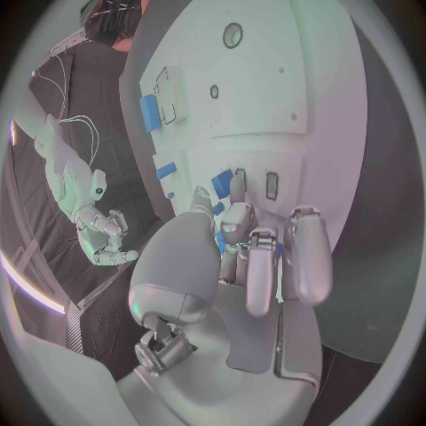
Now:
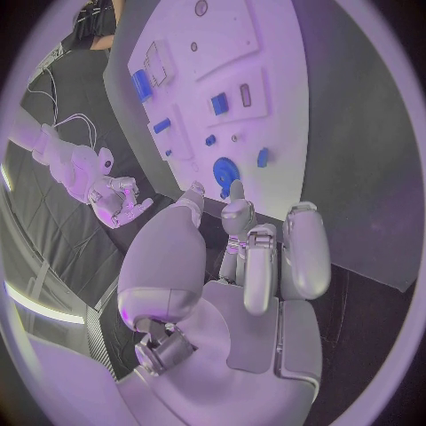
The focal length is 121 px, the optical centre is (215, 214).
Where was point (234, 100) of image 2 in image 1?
[256, 185]
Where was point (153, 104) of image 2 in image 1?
[160, 138]
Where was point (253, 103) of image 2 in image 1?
[279, 198]
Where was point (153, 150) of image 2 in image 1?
[156, 179]
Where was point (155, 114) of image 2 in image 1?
[162, 151]
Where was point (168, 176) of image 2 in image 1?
[168, 210]
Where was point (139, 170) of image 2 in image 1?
[143, 183]
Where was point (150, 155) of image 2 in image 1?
[153, 182]
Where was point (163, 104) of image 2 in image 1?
[171, 143]
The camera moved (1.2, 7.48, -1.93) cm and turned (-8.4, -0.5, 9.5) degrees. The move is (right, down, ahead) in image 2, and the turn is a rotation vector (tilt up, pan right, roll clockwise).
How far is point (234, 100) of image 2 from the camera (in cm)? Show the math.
Match in image 1: (256, 185)
Lens distortion: too large to triangulate
Depth ~ 13.6 cm
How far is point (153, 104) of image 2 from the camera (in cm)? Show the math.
Match in image 1: (160, 138)
Lens distortion: too large to triangulate
Depth ~ 24.0 cm
